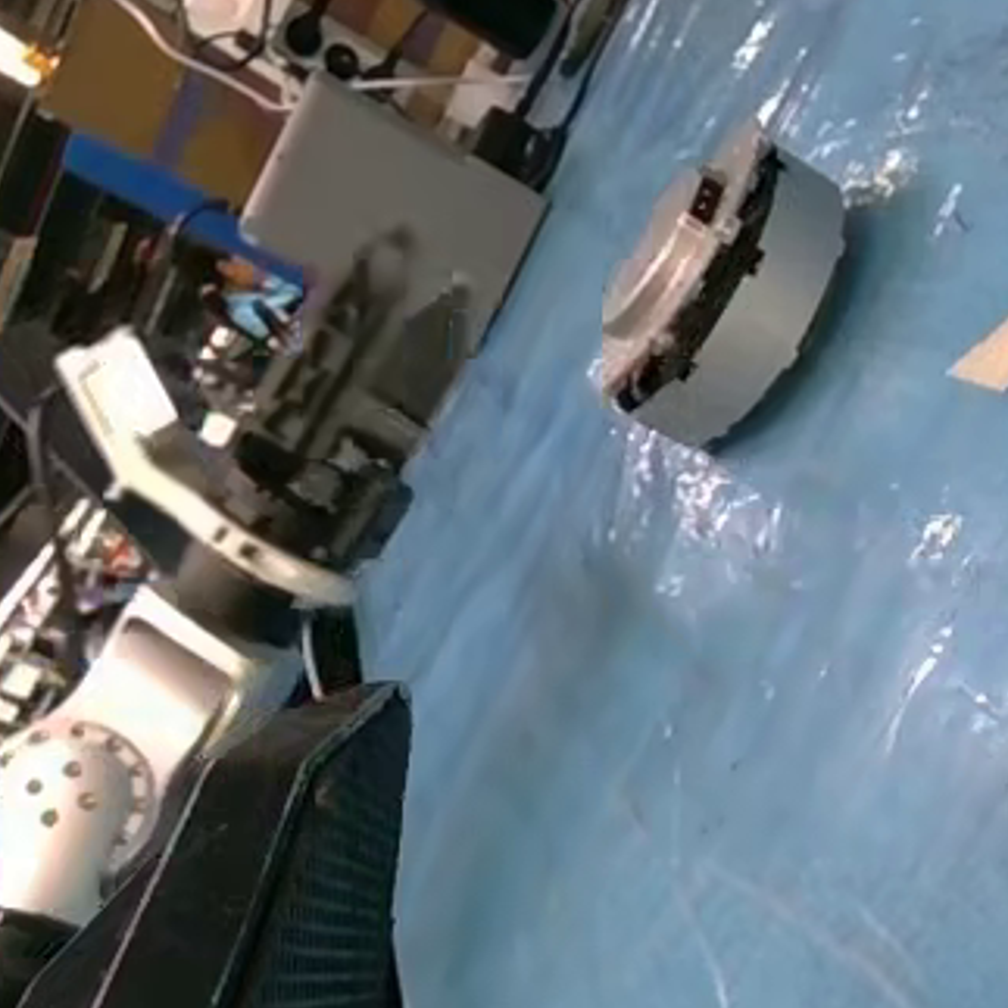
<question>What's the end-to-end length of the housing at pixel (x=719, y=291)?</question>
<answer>3.4 inches.</answer>
